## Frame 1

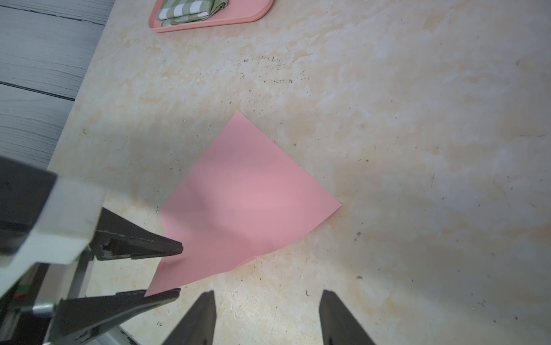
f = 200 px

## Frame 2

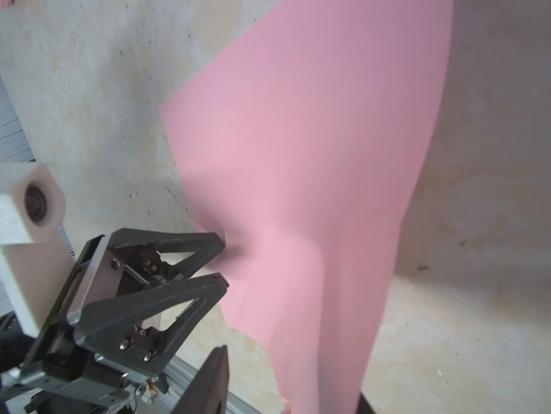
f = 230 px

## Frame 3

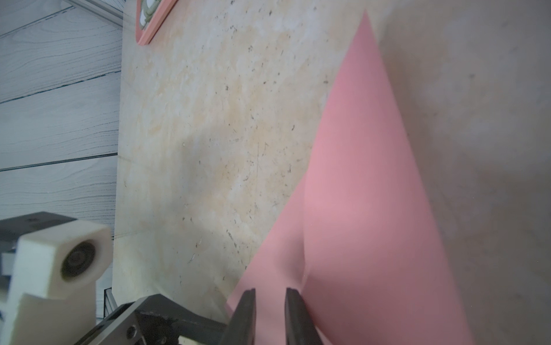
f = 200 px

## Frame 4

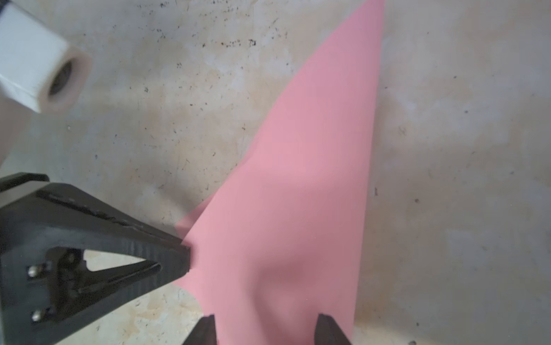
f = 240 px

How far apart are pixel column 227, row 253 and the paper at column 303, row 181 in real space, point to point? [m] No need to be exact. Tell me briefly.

It's about 0.06 m.

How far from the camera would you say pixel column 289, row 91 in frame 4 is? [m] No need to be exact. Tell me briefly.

Roughly 0.15 m from the viewpoint.

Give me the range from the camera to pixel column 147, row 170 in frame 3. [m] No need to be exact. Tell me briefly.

About 0.31 m.

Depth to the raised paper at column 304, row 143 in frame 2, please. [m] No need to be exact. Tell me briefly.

Close to 0.12 m.

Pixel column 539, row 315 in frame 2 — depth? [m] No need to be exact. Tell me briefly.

The depth is 0.08 m.

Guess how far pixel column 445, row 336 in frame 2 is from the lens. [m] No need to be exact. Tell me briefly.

Approximately 0.10 m.

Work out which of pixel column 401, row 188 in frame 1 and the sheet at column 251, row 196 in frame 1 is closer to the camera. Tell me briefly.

It's pixel column 401, row 188 in frame 1.

